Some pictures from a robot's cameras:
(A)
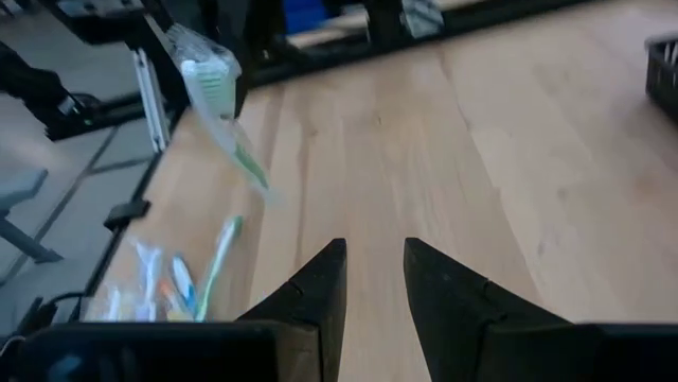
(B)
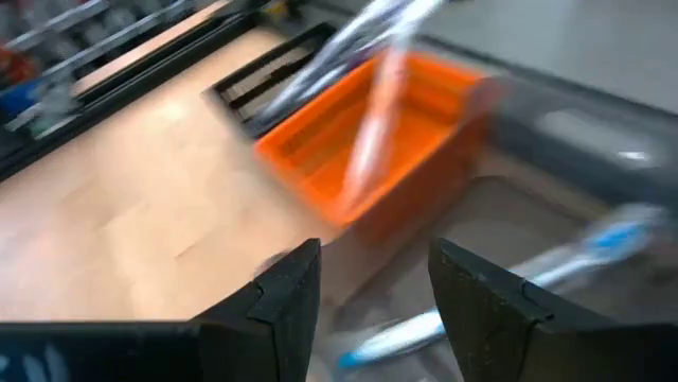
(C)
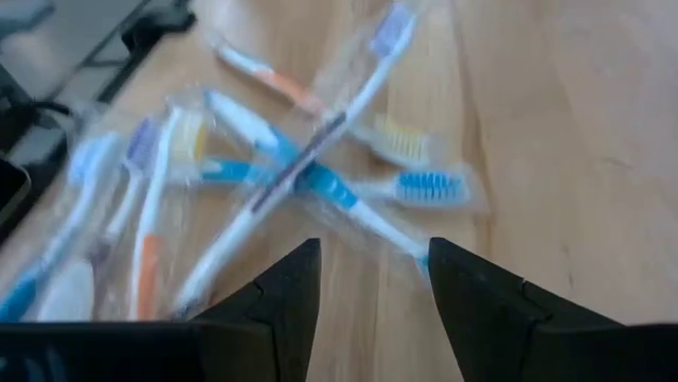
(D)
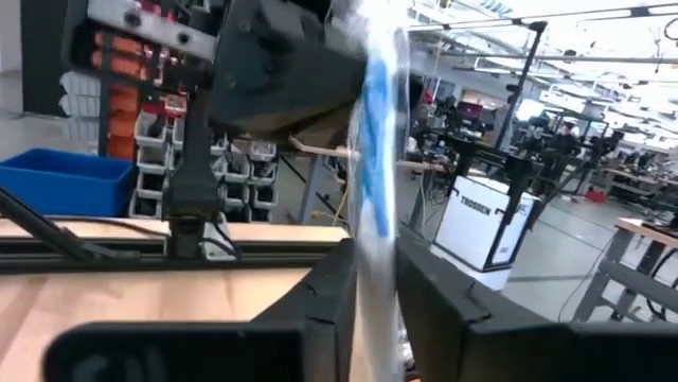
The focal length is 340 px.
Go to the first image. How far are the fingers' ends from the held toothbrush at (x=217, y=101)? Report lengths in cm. Estimated at 10.8 cm.
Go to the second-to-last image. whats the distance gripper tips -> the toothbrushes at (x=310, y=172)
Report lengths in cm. Something like 6.1 cm.
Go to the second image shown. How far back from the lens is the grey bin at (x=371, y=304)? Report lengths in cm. 22.5 cm, roughly.
